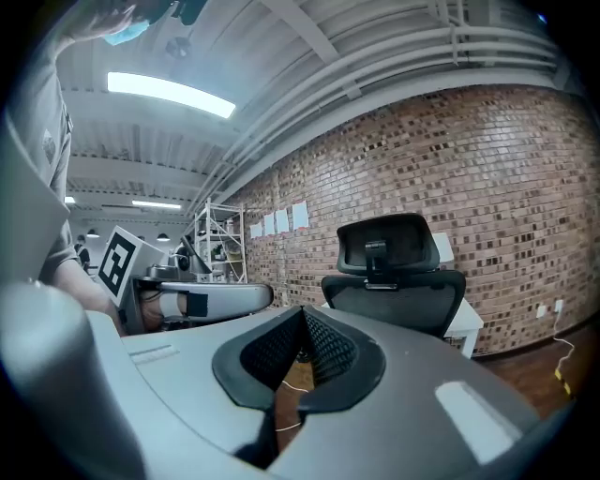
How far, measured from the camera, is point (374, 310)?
0.42 metres

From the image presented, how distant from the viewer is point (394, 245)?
35.6 cm

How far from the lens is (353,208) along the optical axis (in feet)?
3.74

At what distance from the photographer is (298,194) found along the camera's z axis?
1.53 m

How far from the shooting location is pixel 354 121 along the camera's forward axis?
1.09 meters

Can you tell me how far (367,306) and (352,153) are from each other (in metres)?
1.24

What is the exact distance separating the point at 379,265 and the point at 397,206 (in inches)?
32.26

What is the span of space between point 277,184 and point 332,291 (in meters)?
1.60

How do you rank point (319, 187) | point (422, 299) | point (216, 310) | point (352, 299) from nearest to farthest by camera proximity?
point (216, 310) → point (422, 299) → point (352, 299) → point (319, 187)

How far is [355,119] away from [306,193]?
0.91 m

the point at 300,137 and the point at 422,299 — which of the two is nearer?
the point at 422,299

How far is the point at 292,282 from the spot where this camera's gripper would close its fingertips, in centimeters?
154.9

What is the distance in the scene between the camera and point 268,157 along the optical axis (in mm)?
1873

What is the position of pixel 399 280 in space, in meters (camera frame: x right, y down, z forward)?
(0.273, 0.120, 0.336)

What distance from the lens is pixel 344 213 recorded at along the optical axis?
1195mm

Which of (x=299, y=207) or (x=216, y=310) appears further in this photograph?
(x=299, y=207)

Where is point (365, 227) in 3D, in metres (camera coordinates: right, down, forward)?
(0.189, -0.030, 0.396)

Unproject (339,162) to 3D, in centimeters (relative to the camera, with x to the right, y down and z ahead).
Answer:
(36.3, -70.4, 121.4)

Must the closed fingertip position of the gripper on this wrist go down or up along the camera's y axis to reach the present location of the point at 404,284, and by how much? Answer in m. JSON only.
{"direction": "down", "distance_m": 0.079}

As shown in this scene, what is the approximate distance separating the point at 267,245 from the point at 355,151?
149.7 centimetres

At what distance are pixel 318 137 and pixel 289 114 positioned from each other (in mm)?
393

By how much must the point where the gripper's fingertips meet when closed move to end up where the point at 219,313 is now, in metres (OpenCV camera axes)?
(-0.065, 0.015, 0.000)

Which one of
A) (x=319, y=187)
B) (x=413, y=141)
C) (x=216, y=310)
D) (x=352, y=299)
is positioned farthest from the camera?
(x=319, y=187)

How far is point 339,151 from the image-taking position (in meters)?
1.21

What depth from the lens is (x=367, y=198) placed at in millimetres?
1063

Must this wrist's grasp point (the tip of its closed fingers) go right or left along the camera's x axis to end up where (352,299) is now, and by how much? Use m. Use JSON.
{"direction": "right", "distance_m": 0.192}

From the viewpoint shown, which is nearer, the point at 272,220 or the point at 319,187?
the point at 319,187
